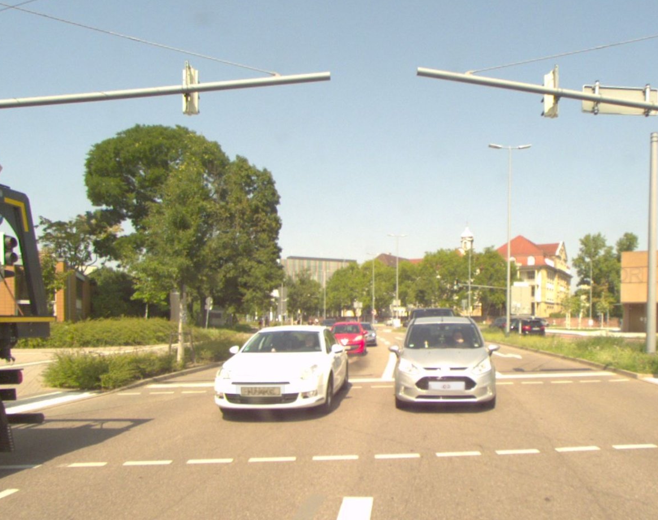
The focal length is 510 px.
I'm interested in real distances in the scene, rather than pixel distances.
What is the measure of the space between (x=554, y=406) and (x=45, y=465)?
26.4 ft

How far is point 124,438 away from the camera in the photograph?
7671 mm

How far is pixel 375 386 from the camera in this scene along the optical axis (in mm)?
12312

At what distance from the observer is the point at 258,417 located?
8784 mm

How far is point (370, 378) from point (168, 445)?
25.5ft

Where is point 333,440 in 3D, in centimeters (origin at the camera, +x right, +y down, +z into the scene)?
(9, 254, 701)

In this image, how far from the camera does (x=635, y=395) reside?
376 inches

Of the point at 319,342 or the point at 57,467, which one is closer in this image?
the point at 57,467

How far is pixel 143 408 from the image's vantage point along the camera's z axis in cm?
1017

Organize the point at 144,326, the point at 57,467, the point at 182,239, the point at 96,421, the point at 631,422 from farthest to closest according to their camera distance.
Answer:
the point at 144,326 → the point at 182,239 → the point at 96,421 → the point at 631,422 → the point at 57,467

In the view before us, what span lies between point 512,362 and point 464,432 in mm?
11026

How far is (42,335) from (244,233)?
48.8 metres

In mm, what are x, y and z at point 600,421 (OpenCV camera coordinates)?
(4291, 2509, 7443)

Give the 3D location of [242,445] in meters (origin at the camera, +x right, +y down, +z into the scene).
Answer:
(-1.15, 2.54, 6.88)

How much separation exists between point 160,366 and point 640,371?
12759mm

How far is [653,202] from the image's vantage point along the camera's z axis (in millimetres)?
15391

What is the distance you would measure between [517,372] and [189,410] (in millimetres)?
9388

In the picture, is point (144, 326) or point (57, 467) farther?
point (144, 326)

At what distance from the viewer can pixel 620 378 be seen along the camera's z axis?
12135 millimetres

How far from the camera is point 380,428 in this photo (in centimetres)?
769

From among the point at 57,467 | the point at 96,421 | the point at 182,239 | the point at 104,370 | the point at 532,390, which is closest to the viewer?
the point at 57,467

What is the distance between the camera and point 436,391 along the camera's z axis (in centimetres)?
822

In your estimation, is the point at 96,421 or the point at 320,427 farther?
the point at 96,421
